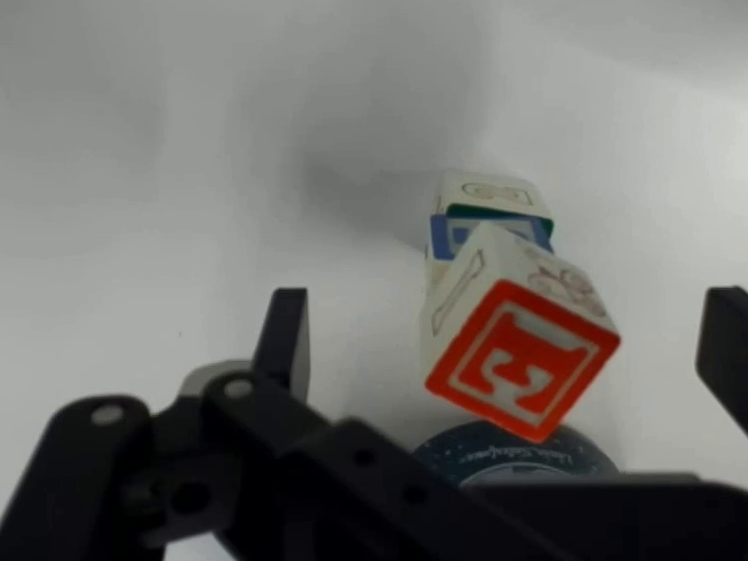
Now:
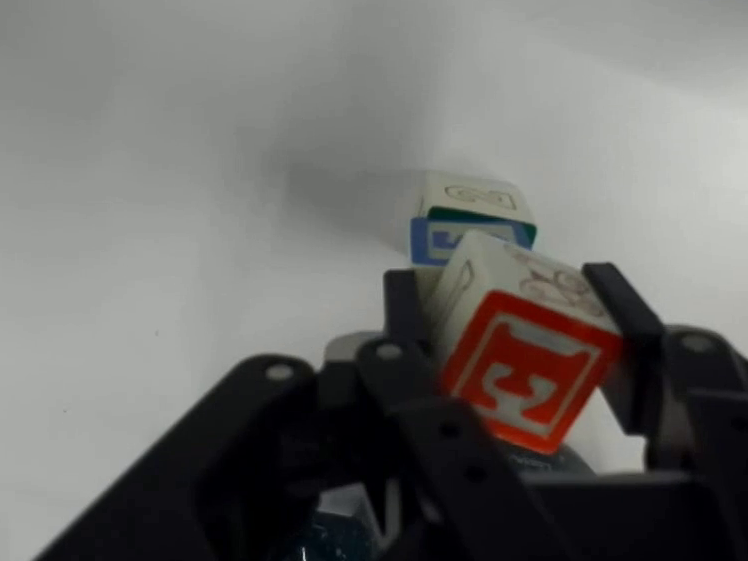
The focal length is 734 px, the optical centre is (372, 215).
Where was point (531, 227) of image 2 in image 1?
[548, 222]
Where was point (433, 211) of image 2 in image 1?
[451, 208]
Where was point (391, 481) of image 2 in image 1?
on the gripper
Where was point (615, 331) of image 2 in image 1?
on the gripper
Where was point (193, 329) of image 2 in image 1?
[216, 330]
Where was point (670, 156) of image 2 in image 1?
[682, 151]
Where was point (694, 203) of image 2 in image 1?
[706, 197]
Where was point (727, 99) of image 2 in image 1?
[737, 94]
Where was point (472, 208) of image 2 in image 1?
[489, 204]
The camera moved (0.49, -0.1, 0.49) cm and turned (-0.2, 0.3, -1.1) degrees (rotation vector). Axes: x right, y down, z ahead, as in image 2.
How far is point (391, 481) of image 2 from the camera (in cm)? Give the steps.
Match in image 1: it moves with the camera, so can't triangulate
Depth: about 10.6 cm
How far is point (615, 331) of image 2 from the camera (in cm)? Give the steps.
Match in image 1: it moves with the camera, so can't triangulate
Depth: about 14.3 cm
